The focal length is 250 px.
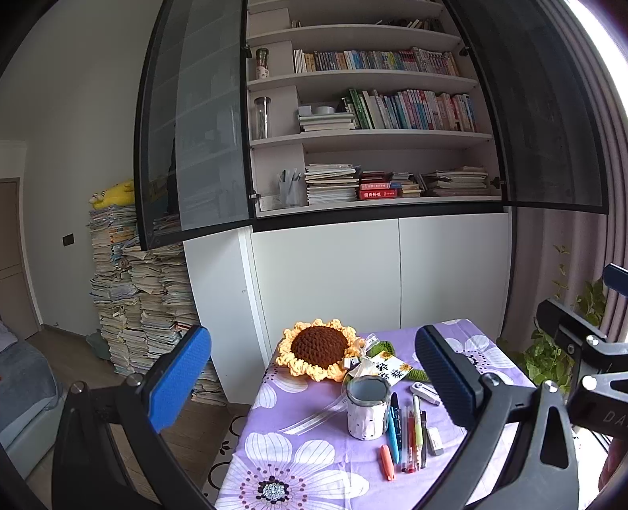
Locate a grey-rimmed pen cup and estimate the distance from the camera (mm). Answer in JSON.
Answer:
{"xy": [367, 407], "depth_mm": 288}

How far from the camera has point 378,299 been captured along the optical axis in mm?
854

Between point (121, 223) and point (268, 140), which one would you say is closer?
point (268, 140)

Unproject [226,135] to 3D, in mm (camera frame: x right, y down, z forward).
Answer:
(-274, -374, 665)

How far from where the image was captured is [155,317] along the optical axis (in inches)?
38.61

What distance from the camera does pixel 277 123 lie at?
32.73 inches

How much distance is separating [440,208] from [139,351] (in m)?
1.63

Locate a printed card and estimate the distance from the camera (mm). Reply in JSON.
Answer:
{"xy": [390, 369], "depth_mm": 446}

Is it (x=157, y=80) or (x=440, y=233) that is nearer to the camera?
(x=157, y=80)

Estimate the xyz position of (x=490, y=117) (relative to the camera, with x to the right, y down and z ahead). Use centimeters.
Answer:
(73.4, -57.6, 69.6)

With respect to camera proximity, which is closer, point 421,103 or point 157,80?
point 157,80

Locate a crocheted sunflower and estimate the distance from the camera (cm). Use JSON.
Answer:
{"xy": [319, 350], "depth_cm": 50.0}

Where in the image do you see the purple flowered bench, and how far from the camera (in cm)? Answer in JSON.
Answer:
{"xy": [315, 467], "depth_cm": 26.1}

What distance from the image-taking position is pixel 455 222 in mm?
783

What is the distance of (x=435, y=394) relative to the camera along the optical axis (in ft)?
1.19

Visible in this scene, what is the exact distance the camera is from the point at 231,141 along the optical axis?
27.38 inches

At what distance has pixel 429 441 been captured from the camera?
10.64 inches

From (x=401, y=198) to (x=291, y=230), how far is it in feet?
1.33

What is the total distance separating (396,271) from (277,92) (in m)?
0.83

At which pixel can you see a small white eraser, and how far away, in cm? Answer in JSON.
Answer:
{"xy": [434, 437], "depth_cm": 26.9}

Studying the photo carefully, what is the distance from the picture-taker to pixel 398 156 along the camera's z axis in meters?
1.05

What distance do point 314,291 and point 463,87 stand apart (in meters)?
1.12

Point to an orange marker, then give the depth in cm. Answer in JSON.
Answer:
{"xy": [386, 457], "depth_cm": 25.5}
